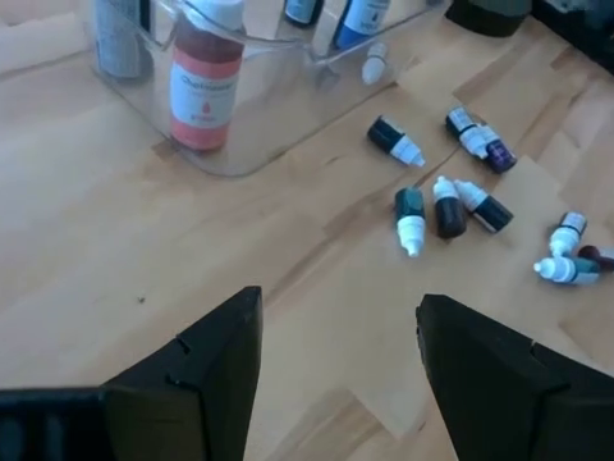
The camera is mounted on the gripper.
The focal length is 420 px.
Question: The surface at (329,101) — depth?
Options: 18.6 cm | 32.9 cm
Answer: 32.9 cm

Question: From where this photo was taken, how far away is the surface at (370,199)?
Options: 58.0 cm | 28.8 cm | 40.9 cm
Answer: 28.8 cm

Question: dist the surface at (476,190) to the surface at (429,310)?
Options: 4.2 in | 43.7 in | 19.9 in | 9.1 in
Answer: 9.1 in

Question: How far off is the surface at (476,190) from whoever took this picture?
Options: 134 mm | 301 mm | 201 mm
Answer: 301 mm

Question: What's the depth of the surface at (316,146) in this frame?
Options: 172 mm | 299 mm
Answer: 299 mm

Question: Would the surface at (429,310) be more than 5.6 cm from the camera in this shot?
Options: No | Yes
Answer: Yes

